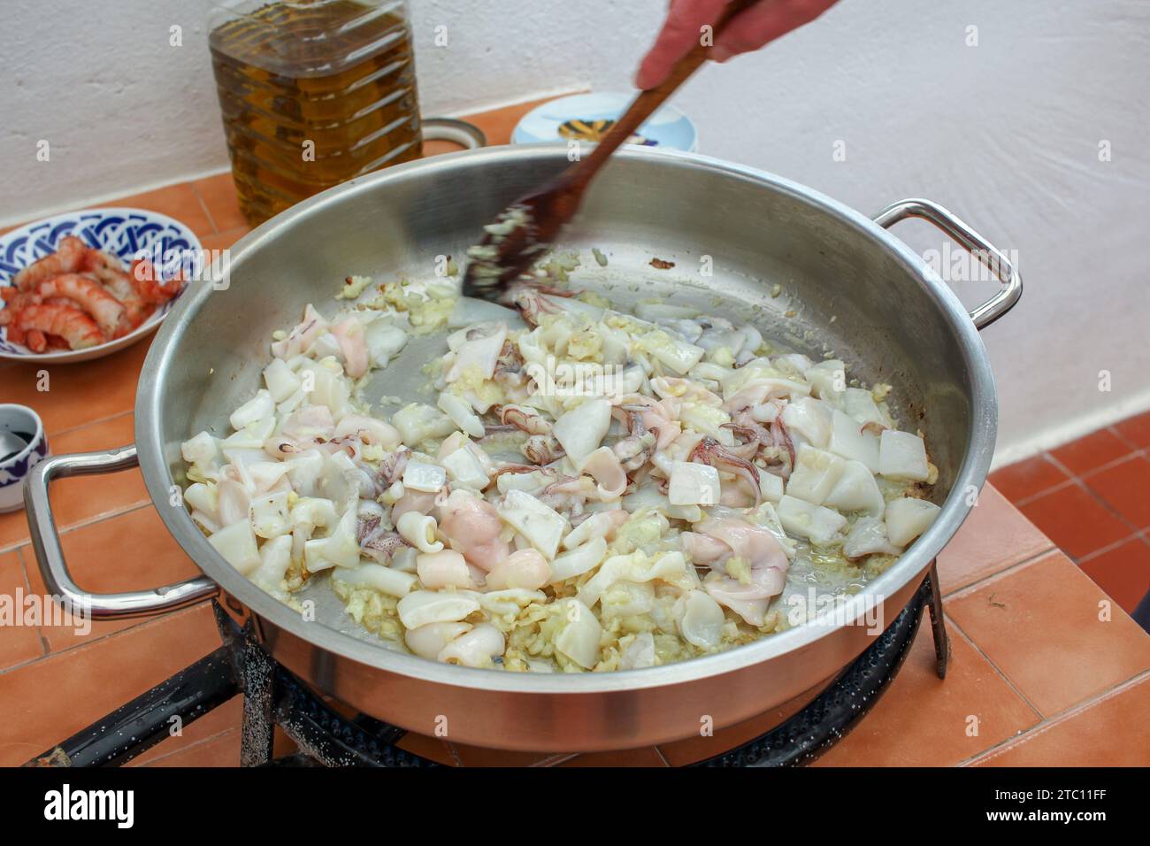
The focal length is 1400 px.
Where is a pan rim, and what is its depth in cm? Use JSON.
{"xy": [576, 681], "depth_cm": 55.1}
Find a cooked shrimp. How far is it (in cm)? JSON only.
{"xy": [60, 325], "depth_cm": 83.3}
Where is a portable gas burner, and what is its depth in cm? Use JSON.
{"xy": [378, 738], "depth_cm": 63.2}
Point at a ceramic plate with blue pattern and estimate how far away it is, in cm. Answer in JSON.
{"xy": [601, 121], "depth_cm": 100.8}
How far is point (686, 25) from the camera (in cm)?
67.6
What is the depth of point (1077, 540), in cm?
134.6
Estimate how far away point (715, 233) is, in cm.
86.2
